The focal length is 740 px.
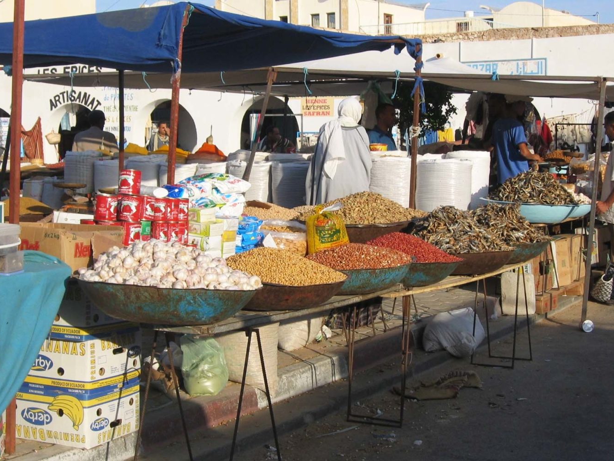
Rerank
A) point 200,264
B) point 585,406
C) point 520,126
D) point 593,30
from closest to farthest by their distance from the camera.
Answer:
point 200,264 < point 585,406 < point 520,126 < point 593,30

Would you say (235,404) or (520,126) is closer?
(235,404)

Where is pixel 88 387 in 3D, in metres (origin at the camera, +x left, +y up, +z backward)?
(1.08, -0.77, -3.67)

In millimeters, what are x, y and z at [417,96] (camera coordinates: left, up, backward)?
(-1037, 1264, -7013)

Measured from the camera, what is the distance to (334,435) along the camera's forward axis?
4.66 metres

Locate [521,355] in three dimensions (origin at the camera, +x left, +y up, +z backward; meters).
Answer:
(-1.90, -1.10, -6.60)

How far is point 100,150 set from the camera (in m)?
9.01

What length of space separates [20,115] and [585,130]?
1684cm

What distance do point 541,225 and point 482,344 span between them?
4.79 feet

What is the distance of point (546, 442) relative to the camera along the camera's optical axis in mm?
4580

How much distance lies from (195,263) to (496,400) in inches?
115

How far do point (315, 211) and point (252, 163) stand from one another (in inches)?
99.9

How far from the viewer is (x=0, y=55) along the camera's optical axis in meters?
5.81

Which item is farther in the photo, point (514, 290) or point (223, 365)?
point (514, 290)

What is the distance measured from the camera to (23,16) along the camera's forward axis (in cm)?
377

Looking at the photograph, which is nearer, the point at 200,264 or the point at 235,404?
the point at 200,264

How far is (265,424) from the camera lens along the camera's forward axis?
4554 millimetres

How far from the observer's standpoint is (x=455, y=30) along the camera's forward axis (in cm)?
4111

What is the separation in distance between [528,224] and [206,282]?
3549 mm

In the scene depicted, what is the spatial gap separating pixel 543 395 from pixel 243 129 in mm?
21492

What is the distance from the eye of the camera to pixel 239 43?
598 centimetres

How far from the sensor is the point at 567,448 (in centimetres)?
448

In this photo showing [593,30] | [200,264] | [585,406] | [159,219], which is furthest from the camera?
[593,30]
